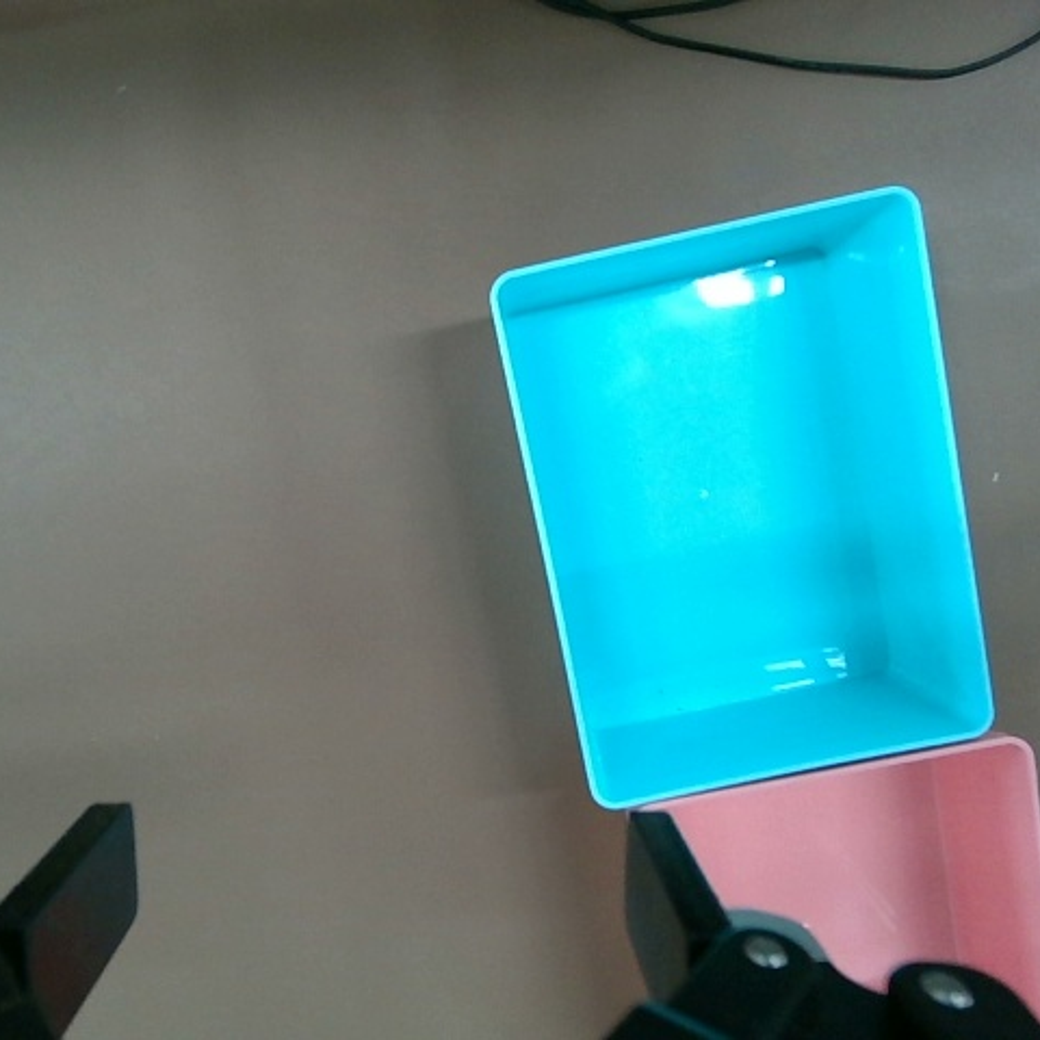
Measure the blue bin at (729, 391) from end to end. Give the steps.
Actual span ~ 32.2 cm
Opposite edges: (700, 230), (809, 767)
Span in pixels = sqrt((809 - 700)**2 + (767 - 230)**2) = 548 px
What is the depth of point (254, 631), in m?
0.596
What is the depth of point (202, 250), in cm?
57.1
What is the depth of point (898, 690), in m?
0.560
